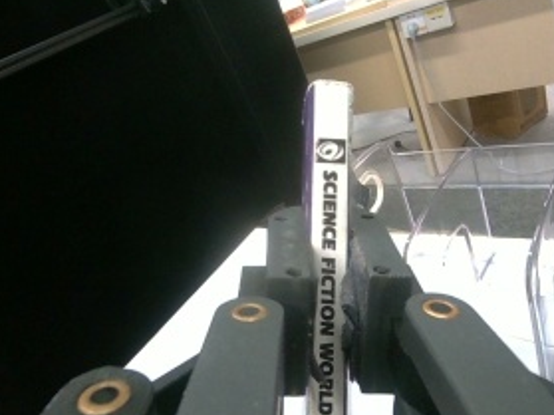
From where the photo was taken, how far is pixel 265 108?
154.7 cm

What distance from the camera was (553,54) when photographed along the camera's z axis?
4.176 feet

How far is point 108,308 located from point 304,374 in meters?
1.359

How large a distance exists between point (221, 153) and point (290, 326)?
1.553 meters

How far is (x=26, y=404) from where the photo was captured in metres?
1.151

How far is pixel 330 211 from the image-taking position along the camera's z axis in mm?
89

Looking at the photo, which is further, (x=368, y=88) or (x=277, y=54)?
(x=368, y=88)

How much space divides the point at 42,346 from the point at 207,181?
2.384 feet

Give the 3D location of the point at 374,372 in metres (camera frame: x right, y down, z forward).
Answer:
(0.018, 0.031, 0.081)

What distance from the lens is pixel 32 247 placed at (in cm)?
116.2

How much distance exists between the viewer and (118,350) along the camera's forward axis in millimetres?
1330

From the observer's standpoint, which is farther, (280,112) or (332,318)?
(280,112)

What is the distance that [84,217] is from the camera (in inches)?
49.46

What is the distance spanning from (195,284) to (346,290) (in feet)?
4.962

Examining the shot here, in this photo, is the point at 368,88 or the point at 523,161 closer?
the point at 523,161

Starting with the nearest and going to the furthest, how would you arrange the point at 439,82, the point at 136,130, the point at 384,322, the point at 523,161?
1. the point at 384,322
2. the point at 523,161
3. the point at 136,130
4. the point at 439,82

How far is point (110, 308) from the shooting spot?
1313mm

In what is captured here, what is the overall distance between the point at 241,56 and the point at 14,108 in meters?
0.695

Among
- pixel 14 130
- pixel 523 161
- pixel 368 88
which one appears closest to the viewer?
pixel 523 161

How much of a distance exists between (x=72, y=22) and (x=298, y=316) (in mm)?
1405

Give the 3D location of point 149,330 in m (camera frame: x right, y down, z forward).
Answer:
(-0.415, 0.403, 1.408)

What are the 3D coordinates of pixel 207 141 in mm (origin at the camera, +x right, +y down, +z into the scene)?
(-248, -233, 1549)

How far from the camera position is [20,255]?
114.2cm
